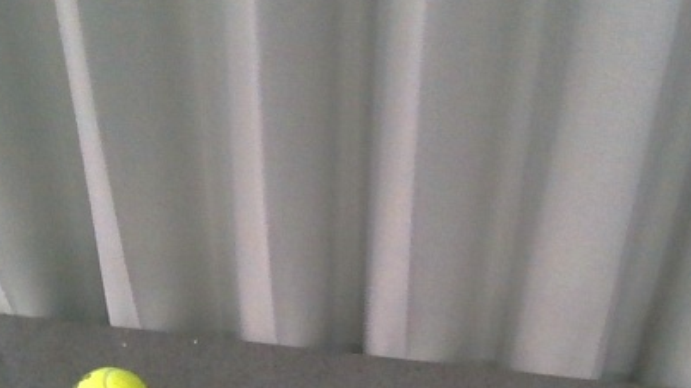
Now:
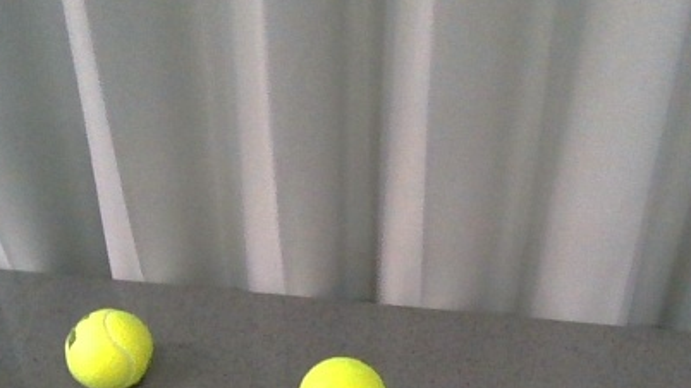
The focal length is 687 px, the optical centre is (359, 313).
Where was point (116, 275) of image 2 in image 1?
[113, 321]
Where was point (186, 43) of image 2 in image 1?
[185, 111]
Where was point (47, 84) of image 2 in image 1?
[50, 145]
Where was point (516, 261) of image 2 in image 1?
[496, 317]
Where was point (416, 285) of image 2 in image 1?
[402, 335]
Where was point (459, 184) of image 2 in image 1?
[443, 247]
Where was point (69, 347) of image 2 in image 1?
out of view
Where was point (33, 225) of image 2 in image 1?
[34, 274]
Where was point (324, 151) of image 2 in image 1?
[314, 214]
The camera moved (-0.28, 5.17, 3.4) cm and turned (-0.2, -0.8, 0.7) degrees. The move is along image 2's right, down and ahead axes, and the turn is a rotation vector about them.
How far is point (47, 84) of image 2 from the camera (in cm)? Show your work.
Same point in image 1: (50, 145)
Lens distortion: small
With the camera's turn undone = (50, 145) rotated by (0.2, 0.8, -0.7) degrees = (59, 147)
Disparity in y = 147 − 84 = 63 px
Pixels from centre = 147 − 313 = -166 px
Depth = (focal length × move down − pixels from centre × move ahead) / disparity = (687 × 5.17 − (-166) × 3.4) / 63 = (3551.79 − (-564.4)) / 63 = 4116.19 / 63 = 65.3 cm
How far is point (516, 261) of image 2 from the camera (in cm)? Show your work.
Same point in image 1: (496, 317)
Lens distortion: small
With the camera's turn undone = (496, 317) rotated by (0.2, 0.8, -0.7) degrees = (506, 313)
Disparity in y = 313 − 261 = 52 px
Pixels from centre = 313 − 313 = 0 px
Depth = (focal length × move down − pixels from centre × move ahead) / disparity = (687 × 5.17 − 0 × 3.4) / 52 = (3551.79 − 0) / 52 = 3551.79 / 52 = 68.3 cm
